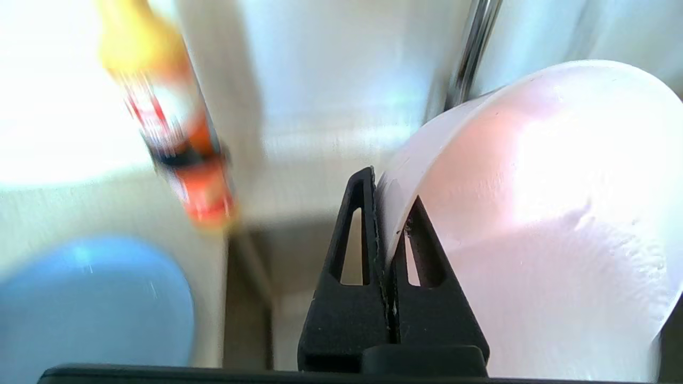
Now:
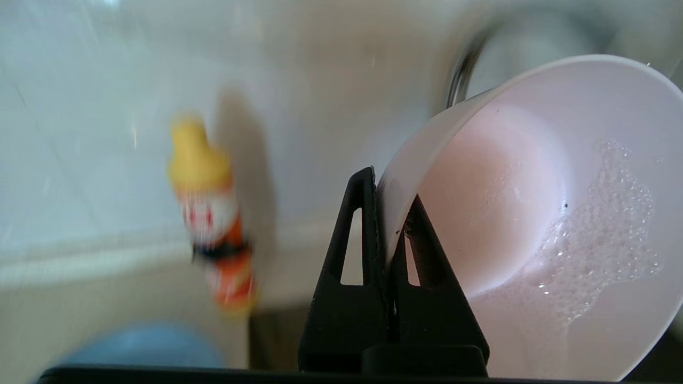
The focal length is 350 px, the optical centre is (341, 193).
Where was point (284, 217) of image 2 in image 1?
[270, 125]
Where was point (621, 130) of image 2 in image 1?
out of view
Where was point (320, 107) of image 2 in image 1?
out of view
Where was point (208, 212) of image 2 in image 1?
[156, 107]
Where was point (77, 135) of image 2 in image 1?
out of view
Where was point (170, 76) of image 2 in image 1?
out of view
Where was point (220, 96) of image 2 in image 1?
out of view
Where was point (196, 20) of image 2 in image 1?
out of view
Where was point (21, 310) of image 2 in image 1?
out of view
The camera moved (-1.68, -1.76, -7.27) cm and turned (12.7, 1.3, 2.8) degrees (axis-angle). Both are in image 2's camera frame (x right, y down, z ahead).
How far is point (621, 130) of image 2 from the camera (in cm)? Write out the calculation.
Match in image 1: out of view, so can't triangulate
Depth ≈ 13.5 cm
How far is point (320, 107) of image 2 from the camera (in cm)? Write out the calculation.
Match in image 1: out of view, so can't triangulate
Depth ≈ 42.9 cm
